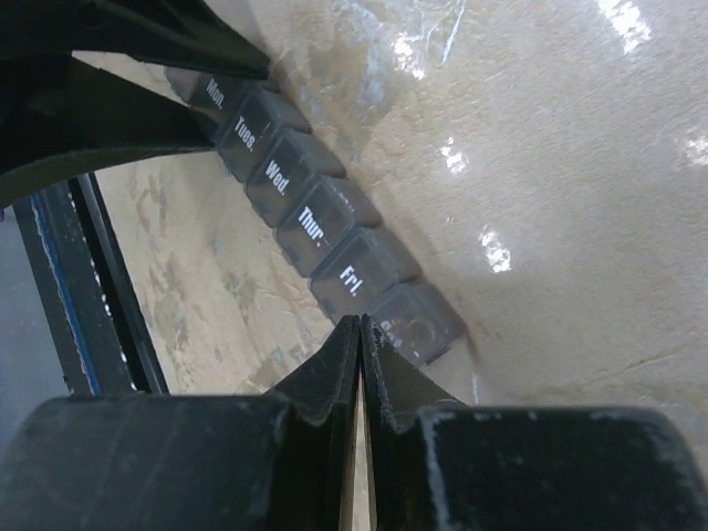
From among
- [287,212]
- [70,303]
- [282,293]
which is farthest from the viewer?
[70,303]

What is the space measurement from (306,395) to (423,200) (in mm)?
114

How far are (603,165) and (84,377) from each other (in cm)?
41.2

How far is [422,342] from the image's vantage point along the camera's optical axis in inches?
6.41

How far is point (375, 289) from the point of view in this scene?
17.0cm

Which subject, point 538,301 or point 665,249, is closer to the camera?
point 665,249

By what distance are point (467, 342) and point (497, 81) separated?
9.8 cm

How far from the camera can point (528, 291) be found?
157mm

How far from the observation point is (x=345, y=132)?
194mm

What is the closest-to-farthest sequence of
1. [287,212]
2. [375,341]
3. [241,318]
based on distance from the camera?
[375,341], [287,212], [241,318]

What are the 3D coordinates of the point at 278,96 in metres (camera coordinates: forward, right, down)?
(0.201, -0.039, -0.081)

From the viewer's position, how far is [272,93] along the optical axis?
7.77 inches

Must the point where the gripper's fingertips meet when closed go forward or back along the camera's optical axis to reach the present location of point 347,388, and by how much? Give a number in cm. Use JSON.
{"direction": "back", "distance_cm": 6.3}

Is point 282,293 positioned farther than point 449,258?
Yes

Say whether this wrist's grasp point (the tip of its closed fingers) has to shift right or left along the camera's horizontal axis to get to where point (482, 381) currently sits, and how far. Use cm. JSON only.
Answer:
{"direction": "right", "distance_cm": 4.9}

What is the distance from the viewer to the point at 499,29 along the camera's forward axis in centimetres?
15.1

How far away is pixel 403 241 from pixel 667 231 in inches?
3.64

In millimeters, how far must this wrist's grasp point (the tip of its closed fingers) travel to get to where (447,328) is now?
35

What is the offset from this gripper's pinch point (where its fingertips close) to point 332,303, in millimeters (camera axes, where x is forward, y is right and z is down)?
(34, -11, -5)

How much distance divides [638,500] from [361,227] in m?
0.14

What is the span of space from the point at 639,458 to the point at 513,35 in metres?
0.15

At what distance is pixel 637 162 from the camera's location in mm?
133

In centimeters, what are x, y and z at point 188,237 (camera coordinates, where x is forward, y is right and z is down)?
(27.3, -10.9, -2.2)

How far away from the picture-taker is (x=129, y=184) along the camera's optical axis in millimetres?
306

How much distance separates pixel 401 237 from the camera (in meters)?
0.18

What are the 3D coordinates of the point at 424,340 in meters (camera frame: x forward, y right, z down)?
(0.162, 0.023, 0.025)
